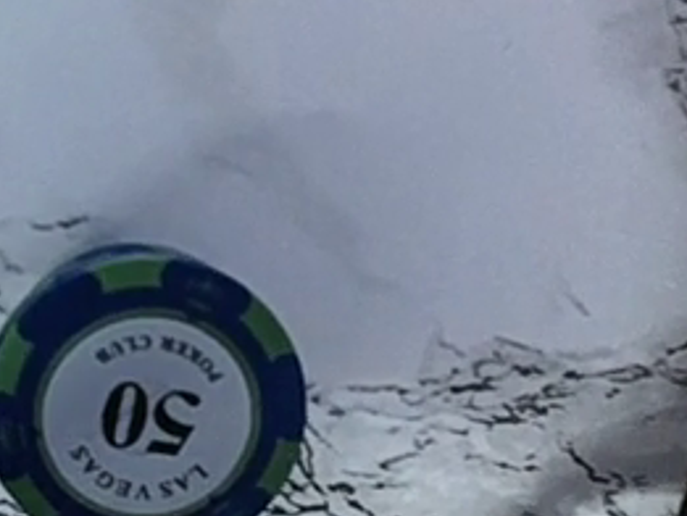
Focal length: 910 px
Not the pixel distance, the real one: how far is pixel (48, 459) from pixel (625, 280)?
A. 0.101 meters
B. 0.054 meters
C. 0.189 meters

A

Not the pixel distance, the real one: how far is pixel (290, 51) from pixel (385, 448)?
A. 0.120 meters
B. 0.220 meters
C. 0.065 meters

C

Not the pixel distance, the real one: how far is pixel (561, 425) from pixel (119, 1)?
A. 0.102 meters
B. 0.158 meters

A

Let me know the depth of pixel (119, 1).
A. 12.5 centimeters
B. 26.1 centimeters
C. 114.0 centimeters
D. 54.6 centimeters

A

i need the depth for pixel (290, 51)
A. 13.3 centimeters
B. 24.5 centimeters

A

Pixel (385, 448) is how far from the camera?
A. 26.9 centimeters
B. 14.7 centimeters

B

